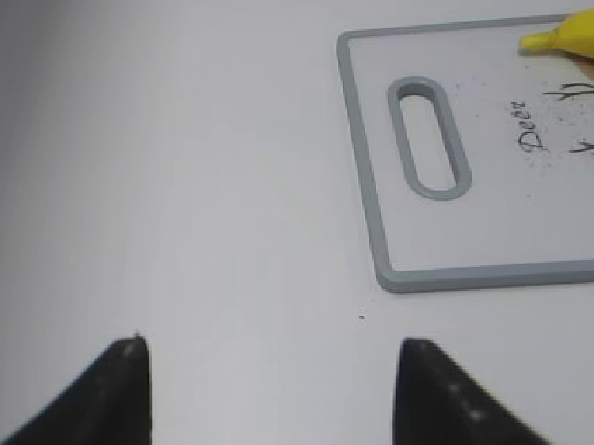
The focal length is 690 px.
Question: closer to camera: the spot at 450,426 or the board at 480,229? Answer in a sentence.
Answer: Of the spot at 450,426 and the board at 480,229, the lower depth value goes to the spot at 450,426.

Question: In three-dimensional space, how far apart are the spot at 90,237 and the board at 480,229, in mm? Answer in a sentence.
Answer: The 3D distance between the spot at 90,237 and the board at 480,229 comes to 231 millimeters.

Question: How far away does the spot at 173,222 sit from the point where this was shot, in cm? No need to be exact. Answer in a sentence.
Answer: In this image, the depth of the spot at 173,222 is roughly 42 centimeters.

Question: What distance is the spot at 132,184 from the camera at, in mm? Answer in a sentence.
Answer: The spot at 132,184 has a depth from the camera of 439 millimeters.

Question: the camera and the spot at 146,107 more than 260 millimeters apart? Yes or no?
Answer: yes

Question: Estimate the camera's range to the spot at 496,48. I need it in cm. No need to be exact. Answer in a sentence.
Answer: The spot at 496,48 lies at roughly 51 centimeters from the camera.

